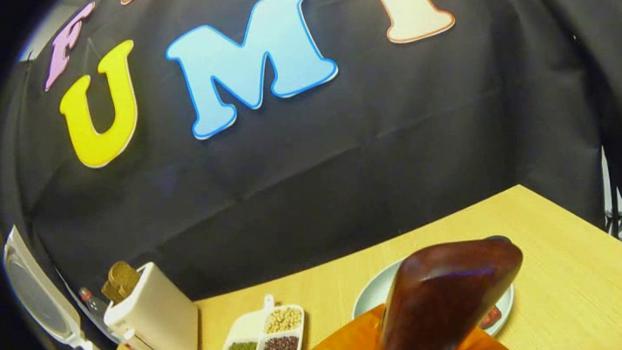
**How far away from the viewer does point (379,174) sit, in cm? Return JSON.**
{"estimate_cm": 57.7}

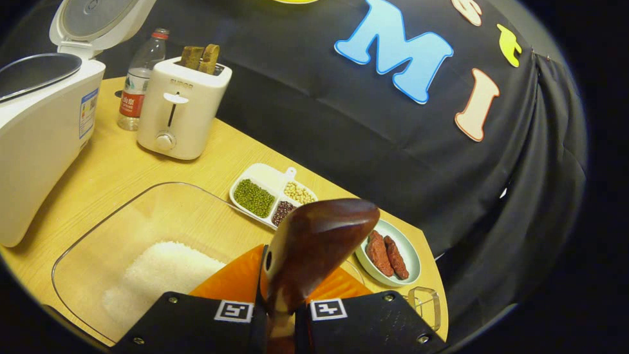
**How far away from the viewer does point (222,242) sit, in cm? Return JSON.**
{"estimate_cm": 23.0}

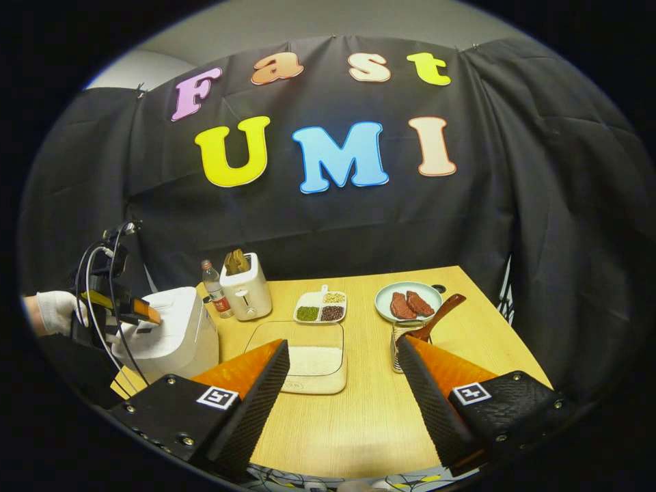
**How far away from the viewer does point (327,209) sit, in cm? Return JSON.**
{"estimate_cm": 84.8}

